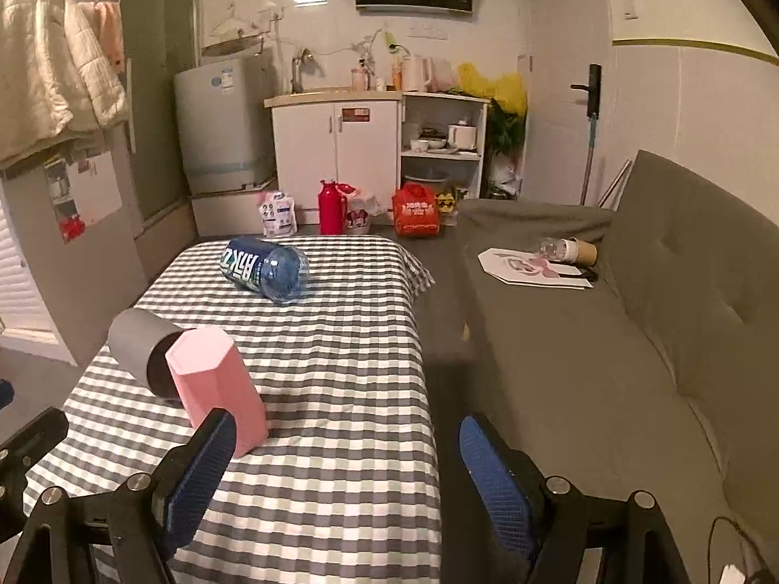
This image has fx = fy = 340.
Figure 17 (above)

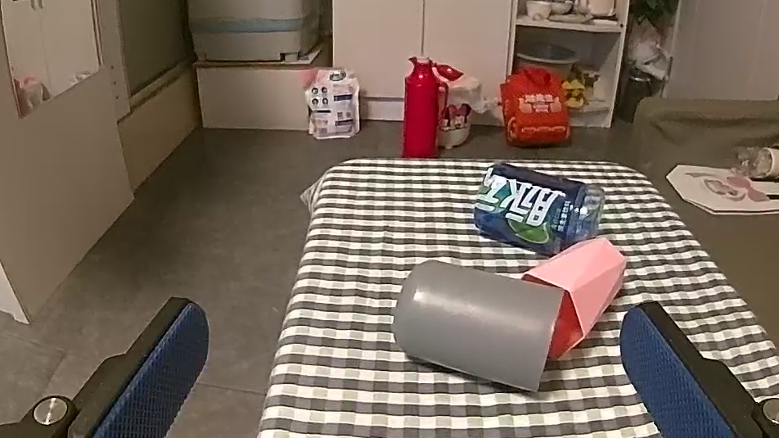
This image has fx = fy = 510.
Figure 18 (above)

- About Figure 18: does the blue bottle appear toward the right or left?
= right
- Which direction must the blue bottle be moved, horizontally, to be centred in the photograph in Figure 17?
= right
